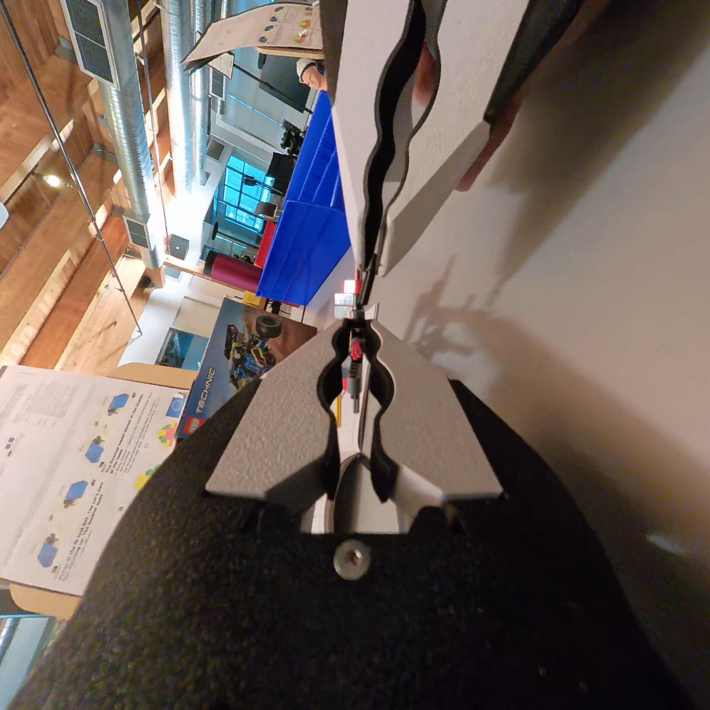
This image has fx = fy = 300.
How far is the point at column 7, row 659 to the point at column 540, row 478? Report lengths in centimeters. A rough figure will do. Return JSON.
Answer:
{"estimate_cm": 711}
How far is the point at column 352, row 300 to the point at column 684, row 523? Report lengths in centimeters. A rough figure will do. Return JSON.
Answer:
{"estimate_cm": 14}
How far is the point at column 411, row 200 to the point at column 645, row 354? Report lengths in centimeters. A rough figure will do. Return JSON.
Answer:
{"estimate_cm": 9}
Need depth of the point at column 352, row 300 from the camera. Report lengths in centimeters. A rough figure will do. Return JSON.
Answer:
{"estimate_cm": 17}
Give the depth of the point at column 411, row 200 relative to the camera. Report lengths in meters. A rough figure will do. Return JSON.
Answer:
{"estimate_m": 0.11}
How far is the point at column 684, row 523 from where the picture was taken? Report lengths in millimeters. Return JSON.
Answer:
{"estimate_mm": 73}
